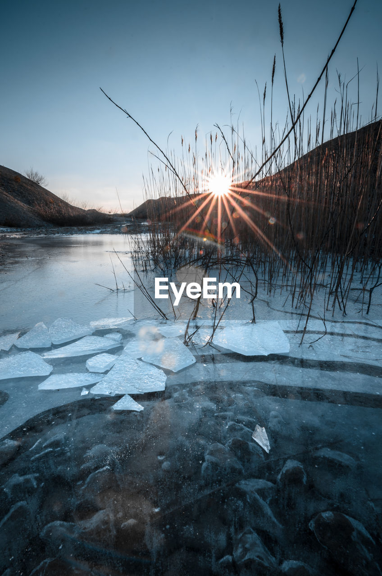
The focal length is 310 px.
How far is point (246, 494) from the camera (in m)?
0.82
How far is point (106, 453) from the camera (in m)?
0.92
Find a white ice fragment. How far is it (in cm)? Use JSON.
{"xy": [82, 347], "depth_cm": 141.9}
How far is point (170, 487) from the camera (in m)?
0.84
